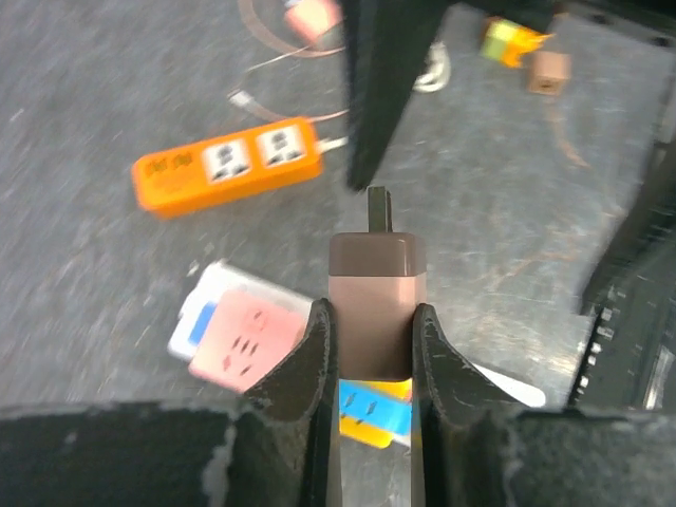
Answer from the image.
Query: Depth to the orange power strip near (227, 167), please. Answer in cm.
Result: 41.5 centimetres.
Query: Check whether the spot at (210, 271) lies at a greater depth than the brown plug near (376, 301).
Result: Yes.
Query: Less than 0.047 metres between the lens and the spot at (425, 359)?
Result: No.
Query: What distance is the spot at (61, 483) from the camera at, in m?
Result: 0.033 metres.
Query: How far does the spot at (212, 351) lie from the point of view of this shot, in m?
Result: 0.316 metres.
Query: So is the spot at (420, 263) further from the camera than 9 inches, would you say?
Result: No.
